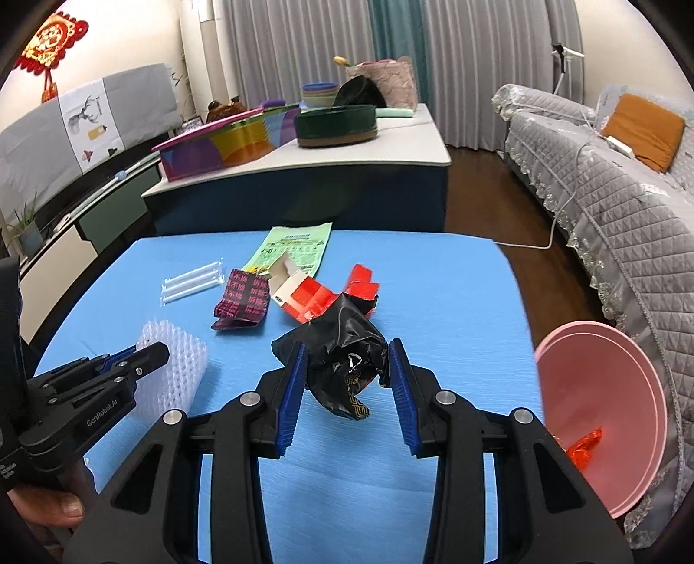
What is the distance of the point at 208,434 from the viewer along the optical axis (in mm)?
64

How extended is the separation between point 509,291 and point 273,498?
286 mm

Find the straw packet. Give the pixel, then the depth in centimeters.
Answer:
(193,282), 31.2 centimeters

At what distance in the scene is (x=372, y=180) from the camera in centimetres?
31.5

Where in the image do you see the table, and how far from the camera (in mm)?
(456, 282), 266 mm

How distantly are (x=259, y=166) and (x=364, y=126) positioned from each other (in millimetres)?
172

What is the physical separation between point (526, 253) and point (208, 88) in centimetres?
217.8

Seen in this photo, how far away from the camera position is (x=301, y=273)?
10.58 inches

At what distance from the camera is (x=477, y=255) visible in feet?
0.969

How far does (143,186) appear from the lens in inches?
42.05

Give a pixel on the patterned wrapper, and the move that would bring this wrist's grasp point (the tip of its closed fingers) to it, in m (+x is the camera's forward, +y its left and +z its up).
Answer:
(243, 304), offset (0.132, 0.108, 0.016)

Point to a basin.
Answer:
(607, 391)

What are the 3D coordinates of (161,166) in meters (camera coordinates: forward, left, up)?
(1.145, 1.067, 0.676)

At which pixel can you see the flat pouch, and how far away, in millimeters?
(299,247), 338 millimeters

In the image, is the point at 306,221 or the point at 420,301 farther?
the point at 306,221

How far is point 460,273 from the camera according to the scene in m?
0.276

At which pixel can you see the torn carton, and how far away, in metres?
[312, 295], 0.258 metres

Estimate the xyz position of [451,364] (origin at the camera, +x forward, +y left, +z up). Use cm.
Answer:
(19.9, -8.5, -6.5)

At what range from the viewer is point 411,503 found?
0.409 ft

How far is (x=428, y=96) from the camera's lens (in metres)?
1.553

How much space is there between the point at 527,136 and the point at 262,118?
4.044 ft

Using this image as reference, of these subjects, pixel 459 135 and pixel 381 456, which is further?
pixel 459 135

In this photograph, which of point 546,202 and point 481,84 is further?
point 481,84
